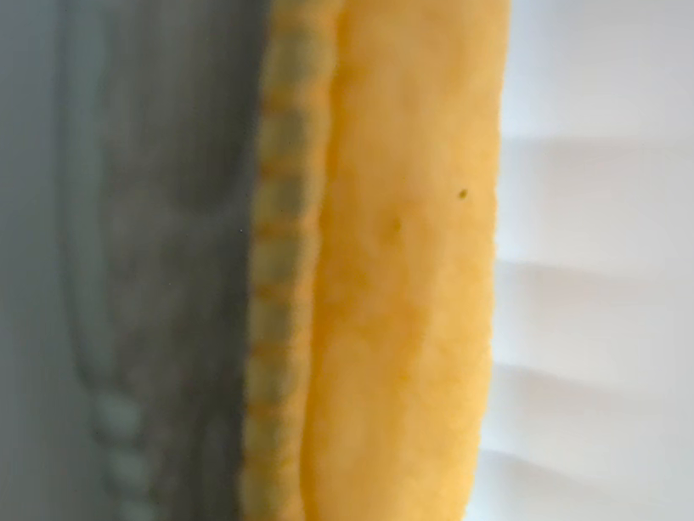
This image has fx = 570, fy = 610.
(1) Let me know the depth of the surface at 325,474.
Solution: Around 6.2 cm.
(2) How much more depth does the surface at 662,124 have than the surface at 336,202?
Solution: Around 3.2 cm.
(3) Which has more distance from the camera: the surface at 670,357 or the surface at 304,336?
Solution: The surface at 670,357.
